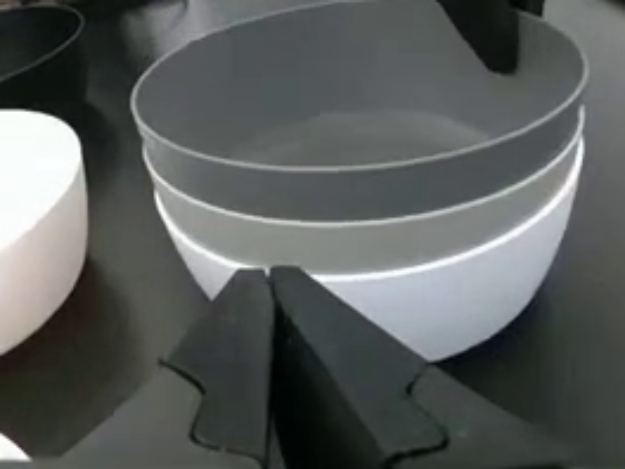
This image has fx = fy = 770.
how far away is the white bowl at (379, 271) from the camera in this shot 9.4 inches
What depth would a depth sensor at the camera report for the spot at pixel (10, 53)? 22.0 inches
Say how far the spot at pixel (91, 171) is from the white bowl at (379, 271). 9.7 inches
